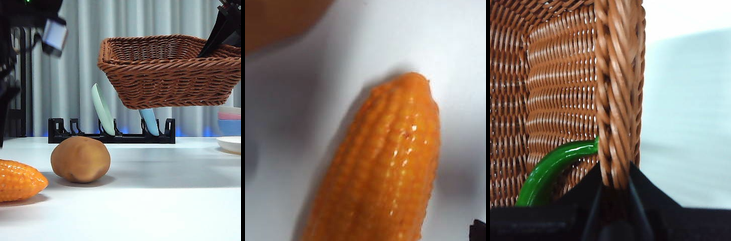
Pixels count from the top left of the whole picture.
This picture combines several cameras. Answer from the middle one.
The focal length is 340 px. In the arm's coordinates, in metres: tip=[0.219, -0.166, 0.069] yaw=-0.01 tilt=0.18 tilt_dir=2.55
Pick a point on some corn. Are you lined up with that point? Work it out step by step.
Corn: at (367, 215)
Spot straight below the gripper: (360, 221)
Gap right in the image ~ 0.003 m
Gap up in the image ~ 0.002 m
Image right, in the arm's axes = (cos(yaw), sin(yaw)) = (cos(-0.01), sin(-0.01)) = (1.000, -0.010)
Image up, in the arm's axes = (-sin(yaw), cos(yaw)) = (0.010, 1.000)
Move = gap right * image right + gap up * image up = 0.003 * (1.000, -0.010) + 0.002 * (0.010, 1.000) = (0.003, 0.002) m
Target = tip + move = (0.219, -0.166) + (0.003, 0.002) = (0.222, -0.164) m
Length of the move = sqrt(0.003**2 + 0.002**2) = 0.004 m
Lined up (within 0.02 m)? 0.004 < 0.02, so yes
